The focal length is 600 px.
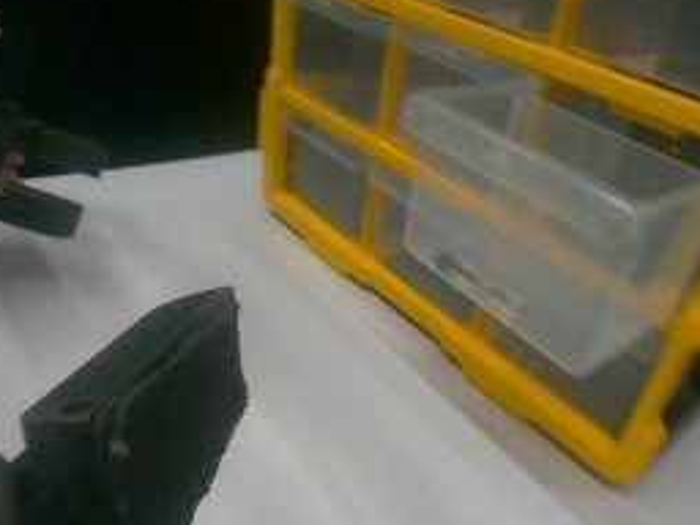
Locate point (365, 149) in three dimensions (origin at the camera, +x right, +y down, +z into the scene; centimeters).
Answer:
(1.2, -8.1, 43.4)

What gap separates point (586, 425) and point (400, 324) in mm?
156

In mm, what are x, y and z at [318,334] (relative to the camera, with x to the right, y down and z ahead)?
(-21, 51, 422)

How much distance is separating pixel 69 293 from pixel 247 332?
127 millimetres

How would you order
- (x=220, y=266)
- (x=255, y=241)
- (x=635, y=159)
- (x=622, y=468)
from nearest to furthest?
1. (x=635, y=159)
2. (x=622, y=468)
3. (x=220, y=266)
4. (x=255, y=241)

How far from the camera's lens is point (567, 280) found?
0.222m

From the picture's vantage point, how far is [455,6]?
349 mm

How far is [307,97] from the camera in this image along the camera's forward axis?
0.481 meters

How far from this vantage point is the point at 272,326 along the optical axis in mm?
426

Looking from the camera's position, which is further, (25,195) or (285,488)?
(25,195)

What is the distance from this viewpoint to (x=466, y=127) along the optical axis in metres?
0.231

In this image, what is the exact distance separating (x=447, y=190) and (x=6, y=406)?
27.0 cm

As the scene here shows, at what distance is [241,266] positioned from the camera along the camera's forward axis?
0.486m

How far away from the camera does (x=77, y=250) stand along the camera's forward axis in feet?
1.587

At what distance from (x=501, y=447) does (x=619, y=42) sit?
232 mm

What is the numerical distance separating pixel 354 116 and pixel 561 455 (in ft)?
0.908

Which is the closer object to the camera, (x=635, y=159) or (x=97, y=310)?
(x=635, y=159)

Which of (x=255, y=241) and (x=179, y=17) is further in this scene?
(x=179, y=17)

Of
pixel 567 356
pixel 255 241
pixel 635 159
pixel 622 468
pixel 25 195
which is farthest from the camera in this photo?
pixel 255 241

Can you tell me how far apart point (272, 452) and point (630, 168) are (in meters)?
0.238

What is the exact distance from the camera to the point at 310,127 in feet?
1.579

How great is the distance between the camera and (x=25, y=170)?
0.565 metres

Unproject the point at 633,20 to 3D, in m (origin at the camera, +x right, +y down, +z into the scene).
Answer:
(0.132, -0.113, 0.266)
